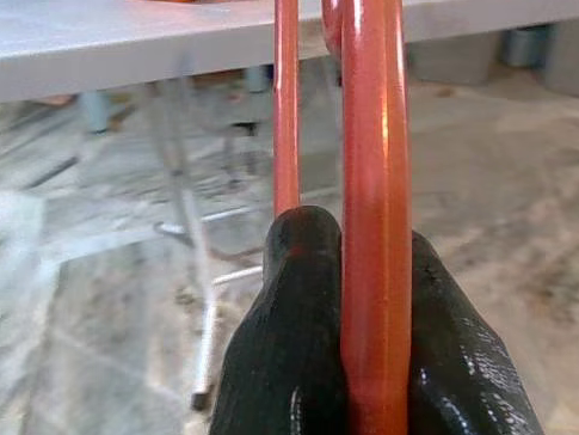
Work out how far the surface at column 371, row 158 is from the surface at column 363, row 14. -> 1.9 centimeters.
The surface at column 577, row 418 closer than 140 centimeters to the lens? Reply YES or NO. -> YES.
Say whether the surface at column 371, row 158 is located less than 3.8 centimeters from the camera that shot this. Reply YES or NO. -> NO.
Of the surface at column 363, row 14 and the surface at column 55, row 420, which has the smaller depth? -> The surface at column 363, row 14.
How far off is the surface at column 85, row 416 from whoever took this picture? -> 97.5 centimeters.
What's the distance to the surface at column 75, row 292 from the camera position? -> 123.2 centimeters.
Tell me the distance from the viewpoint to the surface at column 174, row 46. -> 44.3 centimeters.
